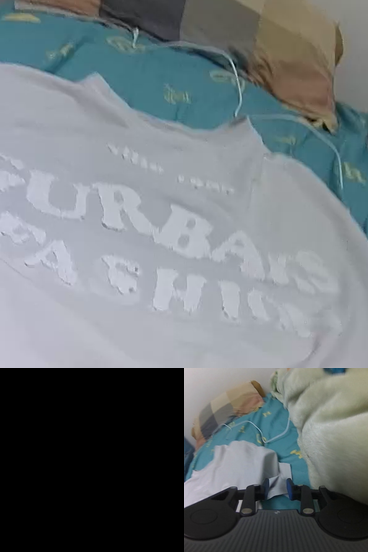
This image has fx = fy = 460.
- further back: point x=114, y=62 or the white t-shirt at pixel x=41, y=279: point x=114, y=62
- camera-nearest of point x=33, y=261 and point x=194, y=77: point x=33, y=261
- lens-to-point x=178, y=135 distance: 21.0 inches
